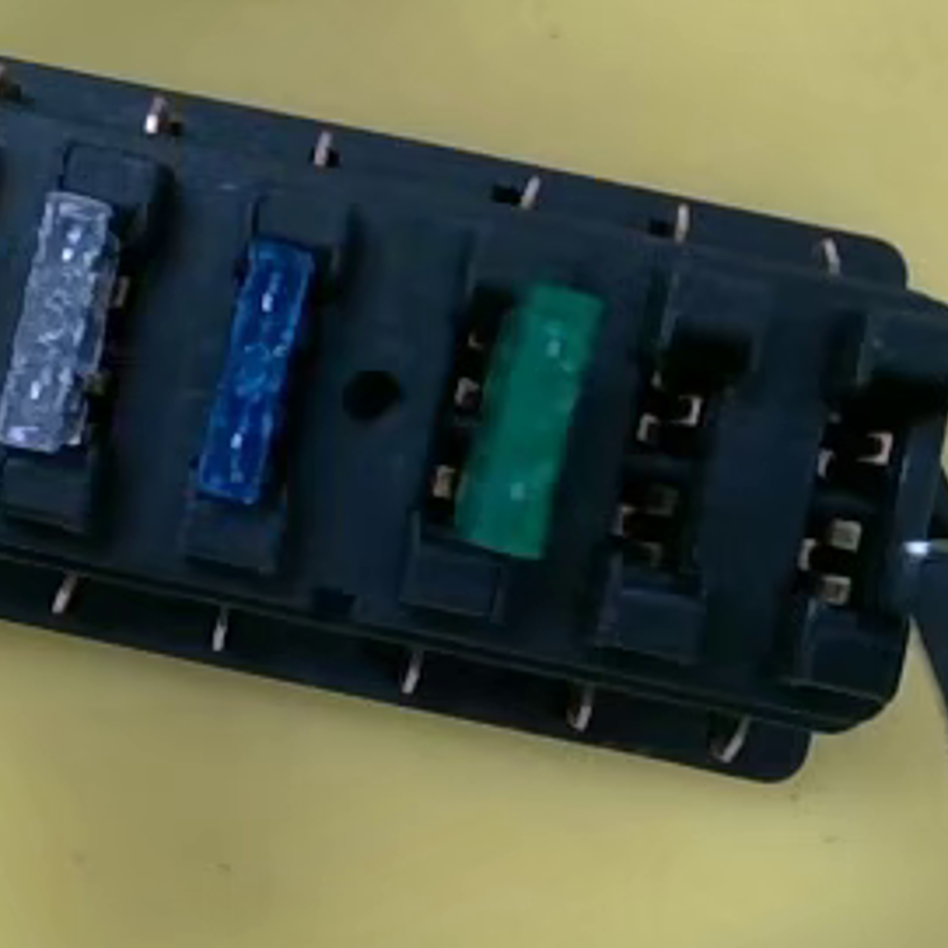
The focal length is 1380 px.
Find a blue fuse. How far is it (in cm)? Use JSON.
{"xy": [253, 372], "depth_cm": 11.2}
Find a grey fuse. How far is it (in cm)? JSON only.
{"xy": [68, 320], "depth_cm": 11.2}
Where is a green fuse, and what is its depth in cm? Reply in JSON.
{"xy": [533, 414], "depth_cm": 11.1}
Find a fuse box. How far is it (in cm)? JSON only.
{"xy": [376, 470], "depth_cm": 11.6}
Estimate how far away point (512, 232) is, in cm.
11.5
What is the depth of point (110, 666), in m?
0.136
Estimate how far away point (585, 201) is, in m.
0.126
